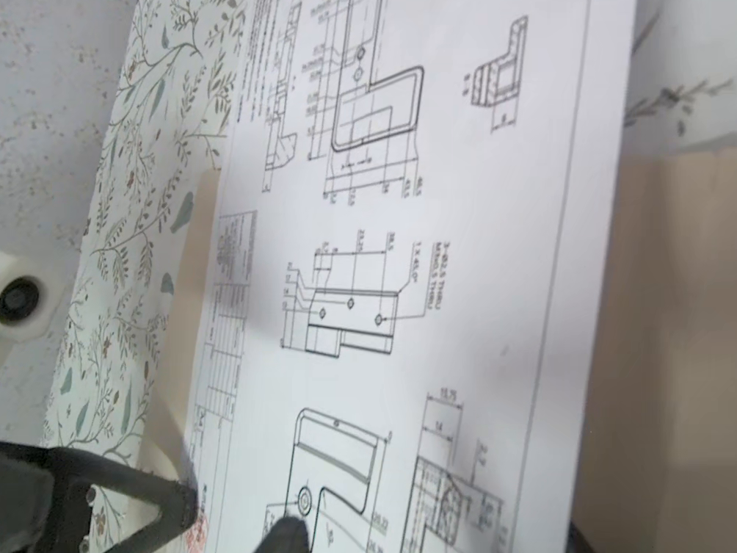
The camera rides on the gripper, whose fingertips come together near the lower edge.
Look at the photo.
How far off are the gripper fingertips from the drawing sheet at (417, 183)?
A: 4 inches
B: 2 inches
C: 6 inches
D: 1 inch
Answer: A: 4 inches
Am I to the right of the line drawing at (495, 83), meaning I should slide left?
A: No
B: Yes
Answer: A: No
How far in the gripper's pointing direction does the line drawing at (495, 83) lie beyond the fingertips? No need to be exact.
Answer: 3 inches
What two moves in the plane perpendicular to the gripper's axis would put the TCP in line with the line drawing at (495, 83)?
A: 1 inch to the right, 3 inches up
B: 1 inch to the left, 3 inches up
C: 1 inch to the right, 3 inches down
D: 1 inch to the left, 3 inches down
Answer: A: 1 inch to the right, 3 inches up
